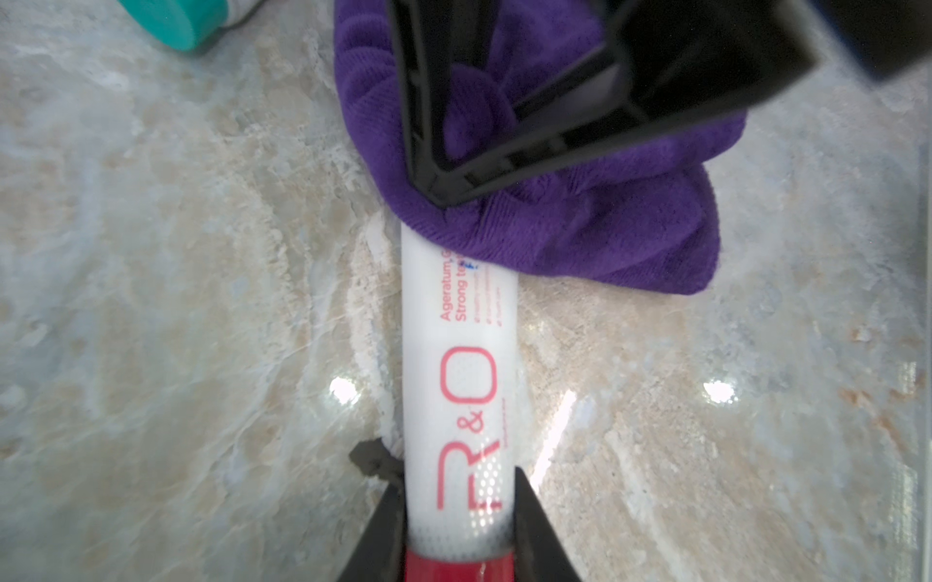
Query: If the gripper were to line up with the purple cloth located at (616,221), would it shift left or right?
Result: right
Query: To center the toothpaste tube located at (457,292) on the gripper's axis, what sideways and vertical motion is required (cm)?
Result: 0.1 centimeters to the left, 4.7 centimeters up
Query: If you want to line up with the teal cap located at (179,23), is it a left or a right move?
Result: left
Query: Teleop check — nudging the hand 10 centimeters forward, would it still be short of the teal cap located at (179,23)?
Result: no
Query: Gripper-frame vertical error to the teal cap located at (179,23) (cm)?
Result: 11.4 centimeters up
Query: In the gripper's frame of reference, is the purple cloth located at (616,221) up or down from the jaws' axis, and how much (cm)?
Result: 5.9 centimeters up
